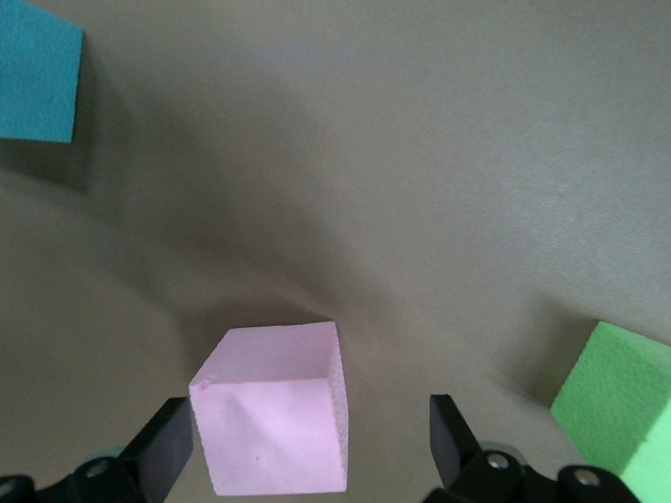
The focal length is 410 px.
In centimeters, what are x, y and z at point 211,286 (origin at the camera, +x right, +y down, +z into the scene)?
(-7.2, 1.9, 23.1)

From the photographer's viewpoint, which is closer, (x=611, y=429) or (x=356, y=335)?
(x=611, y=429)

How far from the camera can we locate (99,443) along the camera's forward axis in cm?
26.8

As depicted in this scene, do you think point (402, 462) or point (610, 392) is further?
point (402, 462)

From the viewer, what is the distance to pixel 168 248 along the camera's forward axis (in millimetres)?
229

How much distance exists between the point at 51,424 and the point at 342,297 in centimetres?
21.8

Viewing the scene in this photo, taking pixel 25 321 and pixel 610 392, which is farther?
pixel 25 321

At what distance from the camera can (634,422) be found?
166 millimetres

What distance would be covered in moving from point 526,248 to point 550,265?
15 millimetres

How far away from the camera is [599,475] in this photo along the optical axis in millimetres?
94

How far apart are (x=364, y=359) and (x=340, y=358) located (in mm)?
14

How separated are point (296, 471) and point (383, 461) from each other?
0.08 metres

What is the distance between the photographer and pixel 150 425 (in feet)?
0.41

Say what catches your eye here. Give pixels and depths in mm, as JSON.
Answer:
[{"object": "green cube", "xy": [618, 409], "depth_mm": 177}, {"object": "pink cube", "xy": [276, 409], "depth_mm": 175}]

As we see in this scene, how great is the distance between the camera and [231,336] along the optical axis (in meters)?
0.22

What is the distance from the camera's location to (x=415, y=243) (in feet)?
0.70

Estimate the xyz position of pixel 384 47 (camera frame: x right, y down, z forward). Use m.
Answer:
(0.022, -0.099, 0.195)

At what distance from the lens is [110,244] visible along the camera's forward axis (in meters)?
0.23
